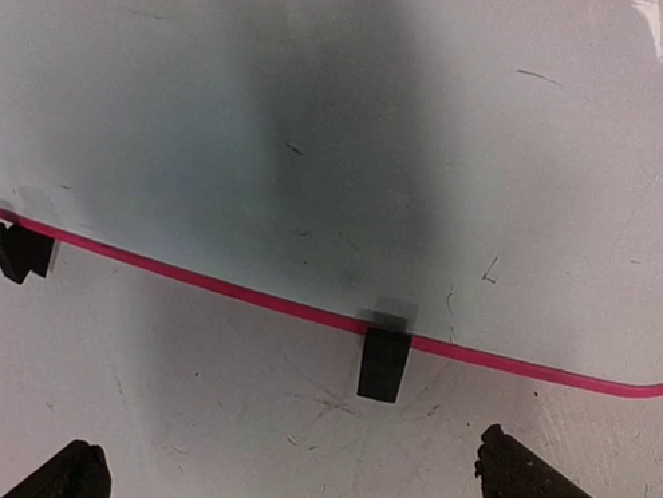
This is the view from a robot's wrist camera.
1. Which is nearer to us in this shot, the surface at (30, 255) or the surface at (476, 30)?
The surface at (476, 30)
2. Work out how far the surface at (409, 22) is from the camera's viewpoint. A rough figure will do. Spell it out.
Seventy-five millimetres
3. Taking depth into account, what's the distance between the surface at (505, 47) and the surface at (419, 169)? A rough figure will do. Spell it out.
Thirty-three millimetres
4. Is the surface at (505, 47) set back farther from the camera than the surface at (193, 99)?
No
